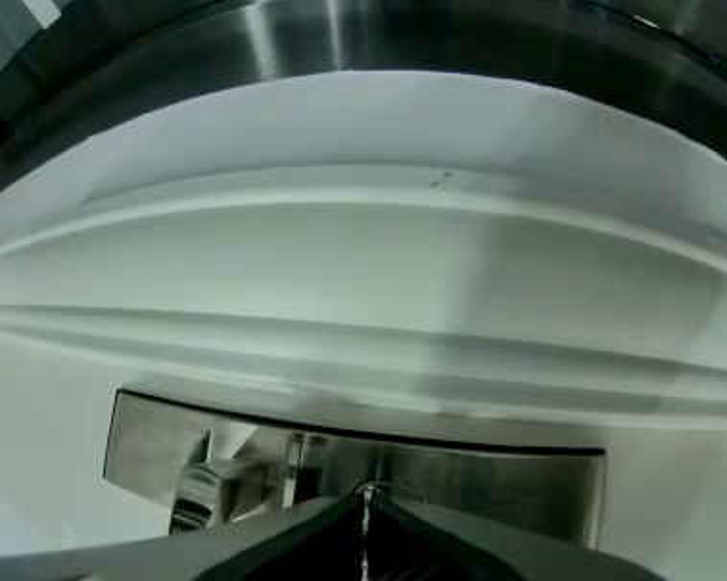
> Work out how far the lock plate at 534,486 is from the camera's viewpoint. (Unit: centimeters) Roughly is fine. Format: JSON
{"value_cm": 11}
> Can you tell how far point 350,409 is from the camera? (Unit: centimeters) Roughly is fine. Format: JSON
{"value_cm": 14}
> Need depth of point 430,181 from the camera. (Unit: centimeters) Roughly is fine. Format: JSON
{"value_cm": 15}
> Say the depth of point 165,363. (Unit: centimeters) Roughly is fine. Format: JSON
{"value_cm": 15}
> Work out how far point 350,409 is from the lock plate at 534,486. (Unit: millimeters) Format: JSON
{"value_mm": 108}
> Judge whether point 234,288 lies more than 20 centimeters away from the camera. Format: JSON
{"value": false}
